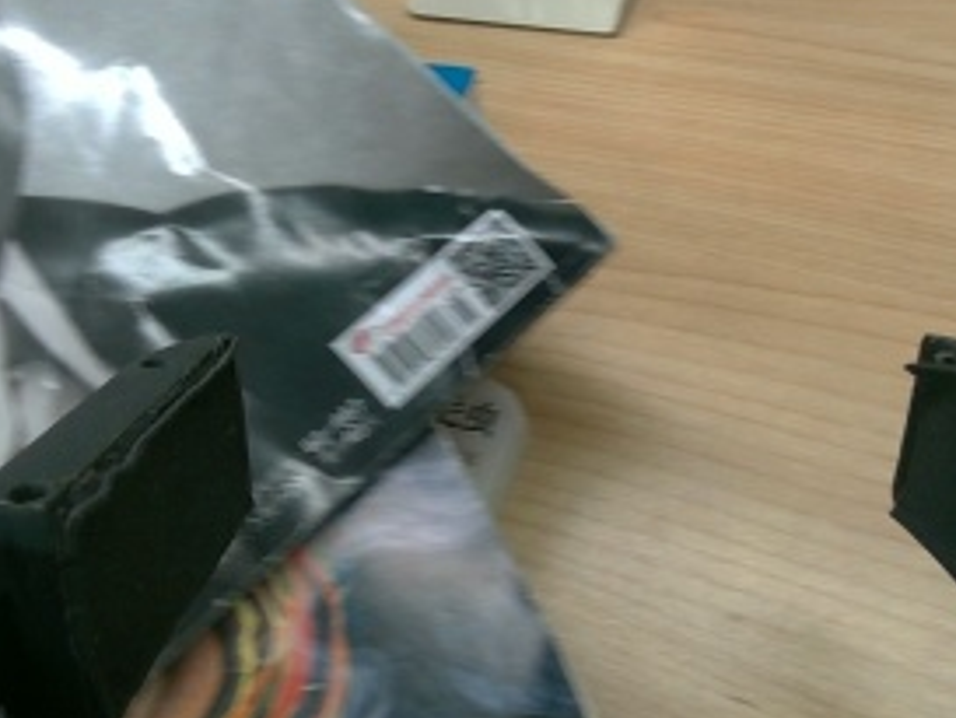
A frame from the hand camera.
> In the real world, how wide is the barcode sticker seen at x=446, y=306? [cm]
approx. 1.5 cm
